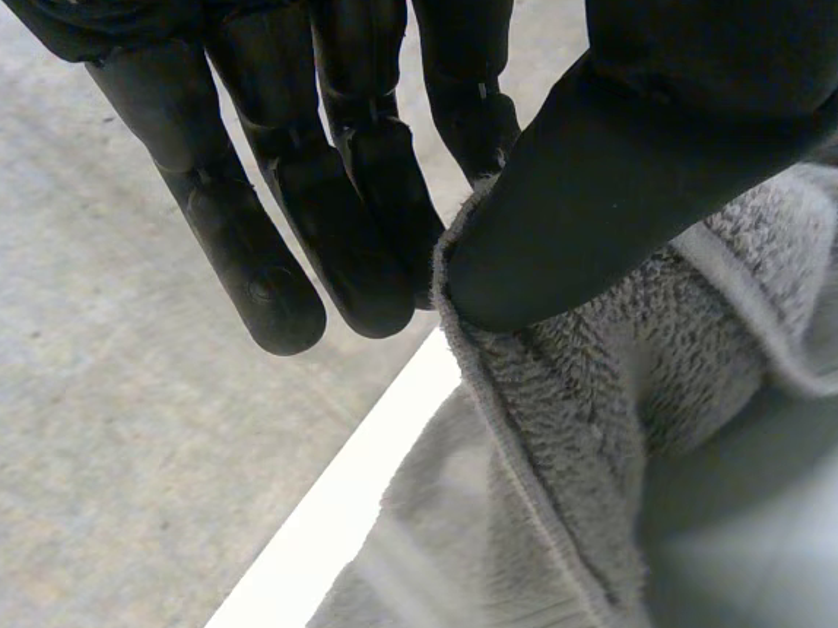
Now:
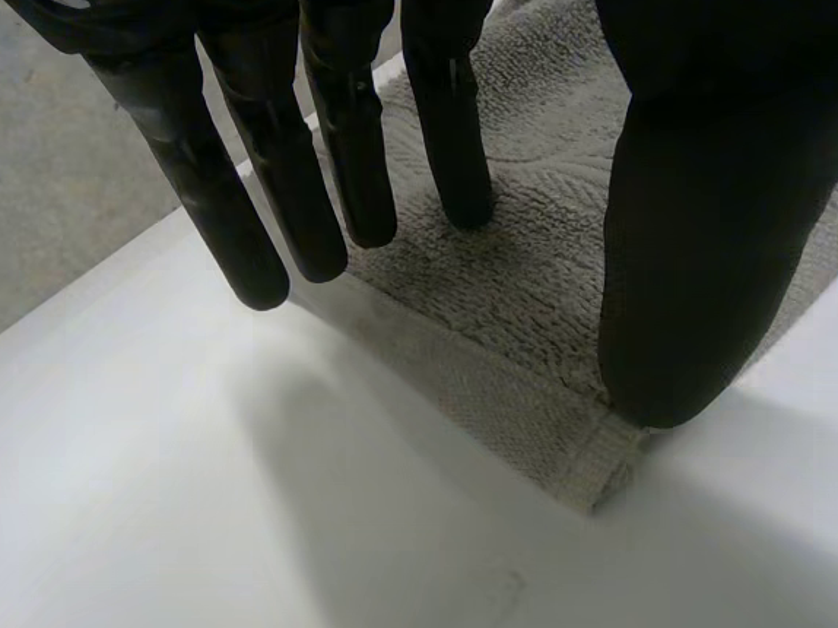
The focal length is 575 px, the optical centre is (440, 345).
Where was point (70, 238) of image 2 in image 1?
out of view
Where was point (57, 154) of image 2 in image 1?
[122, 586]
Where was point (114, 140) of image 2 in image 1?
[167, 555]
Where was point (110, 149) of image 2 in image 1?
[165, 564]
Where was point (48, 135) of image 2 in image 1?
[113, 573]
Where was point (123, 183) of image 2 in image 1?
[180, 589]
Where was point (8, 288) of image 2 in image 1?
out of view
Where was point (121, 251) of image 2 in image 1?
out of view
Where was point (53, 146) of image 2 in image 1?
[117, 581]
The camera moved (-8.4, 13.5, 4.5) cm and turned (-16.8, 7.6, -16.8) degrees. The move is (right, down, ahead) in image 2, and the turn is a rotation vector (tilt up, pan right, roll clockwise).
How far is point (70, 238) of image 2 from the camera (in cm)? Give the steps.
Match in image 1: out of view, so can't triangulate
Depth by eye ≈ 53.1 cm
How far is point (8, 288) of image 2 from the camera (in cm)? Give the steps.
Match in image 1: out of view, so can't triangulate
Depth by eye ≈ 51.7 cm
